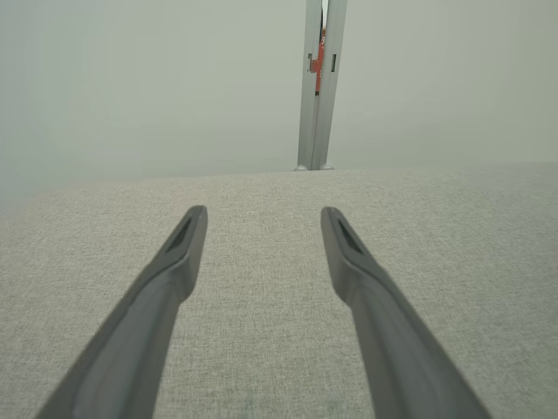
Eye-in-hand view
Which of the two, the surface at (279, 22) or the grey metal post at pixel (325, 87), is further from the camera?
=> grey metal post at pixel (325, 87)
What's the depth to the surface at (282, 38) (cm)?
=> 57.7
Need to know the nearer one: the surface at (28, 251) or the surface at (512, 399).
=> surface at (512, 399)
